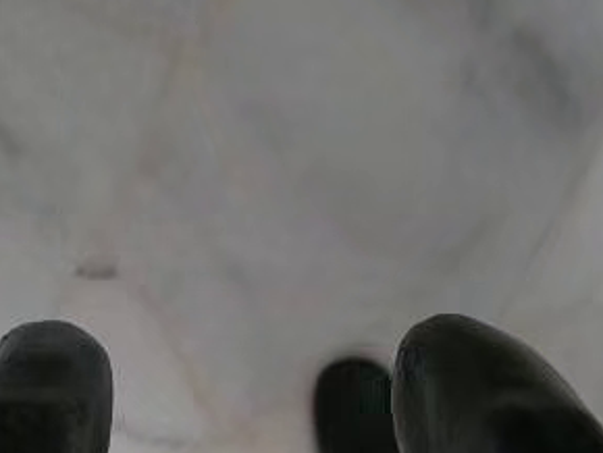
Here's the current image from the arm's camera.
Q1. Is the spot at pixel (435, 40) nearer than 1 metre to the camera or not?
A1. Yes.

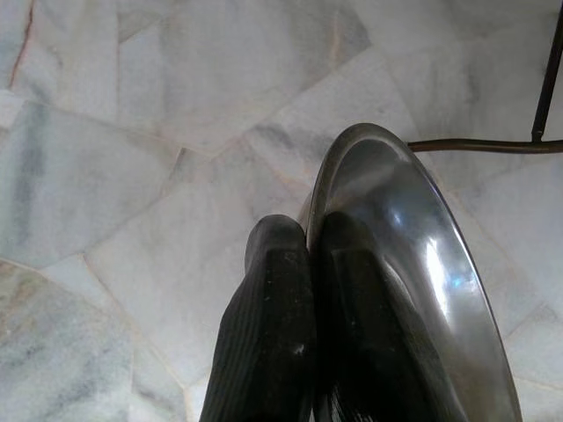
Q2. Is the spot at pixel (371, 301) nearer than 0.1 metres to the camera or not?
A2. Yes.

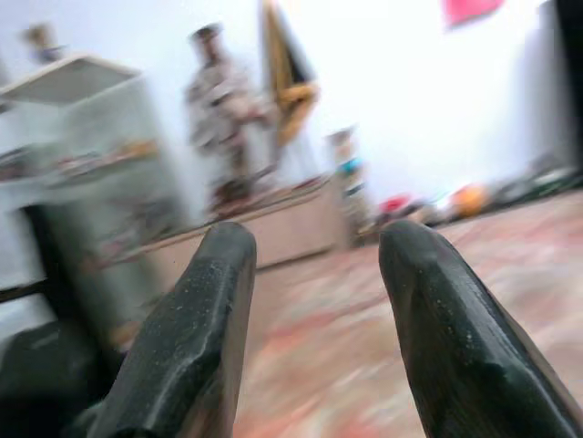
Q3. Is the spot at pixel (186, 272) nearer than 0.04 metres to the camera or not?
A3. No.

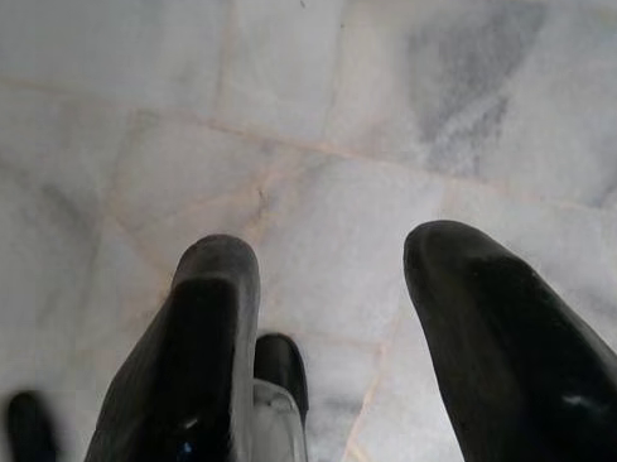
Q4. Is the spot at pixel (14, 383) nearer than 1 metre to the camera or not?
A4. Yes.

